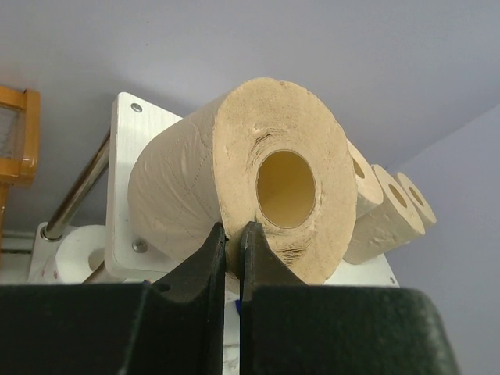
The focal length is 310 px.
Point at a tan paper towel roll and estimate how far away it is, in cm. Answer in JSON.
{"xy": [261, 155], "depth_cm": 14.9}
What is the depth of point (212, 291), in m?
0.070
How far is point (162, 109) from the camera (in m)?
0.352
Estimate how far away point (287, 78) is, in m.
0.392
